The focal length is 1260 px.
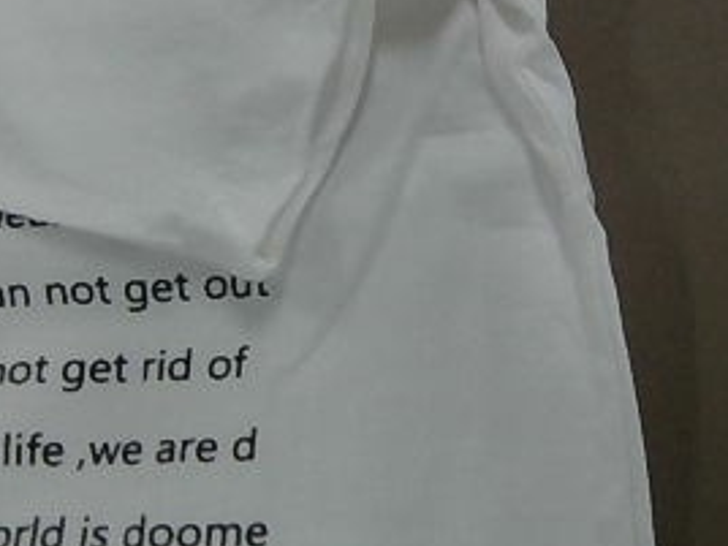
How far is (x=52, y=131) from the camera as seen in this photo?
378mm

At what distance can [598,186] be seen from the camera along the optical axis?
1.103 feet

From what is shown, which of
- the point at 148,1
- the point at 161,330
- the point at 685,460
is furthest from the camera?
the point at 148,1

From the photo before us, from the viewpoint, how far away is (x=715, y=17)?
33.8cm

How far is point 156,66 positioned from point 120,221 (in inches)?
1.84

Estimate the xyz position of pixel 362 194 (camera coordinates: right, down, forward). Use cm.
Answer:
(0.0, -2.2, 34.9)

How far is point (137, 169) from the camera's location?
36.8 centimetres

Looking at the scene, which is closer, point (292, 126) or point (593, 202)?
point (593, 202)

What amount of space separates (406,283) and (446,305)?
13mm

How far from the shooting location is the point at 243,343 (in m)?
0.350

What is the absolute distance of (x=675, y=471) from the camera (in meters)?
0.311

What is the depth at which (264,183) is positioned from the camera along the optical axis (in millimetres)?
357

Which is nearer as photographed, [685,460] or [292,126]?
[685,460]

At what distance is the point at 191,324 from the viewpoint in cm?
35.6

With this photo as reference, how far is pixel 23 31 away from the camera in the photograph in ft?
1.279

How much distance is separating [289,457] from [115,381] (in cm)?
5.5

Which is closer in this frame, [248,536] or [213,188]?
[248,536]

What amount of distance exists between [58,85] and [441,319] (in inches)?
5.35

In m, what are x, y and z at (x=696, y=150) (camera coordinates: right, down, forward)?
(0.089, -0.033, 0.330)

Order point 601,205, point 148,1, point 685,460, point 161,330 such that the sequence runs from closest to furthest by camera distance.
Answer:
1. point 685,460
2. point 601,205
3. point 161,330
4. point 148,1

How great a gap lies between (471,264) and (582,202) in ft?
0.115

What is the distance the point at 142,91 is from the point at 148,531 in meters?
0.124

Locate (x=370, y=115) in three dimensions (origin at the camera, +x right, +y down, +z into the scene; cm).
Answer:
(0.2, -4.4, 35.4)
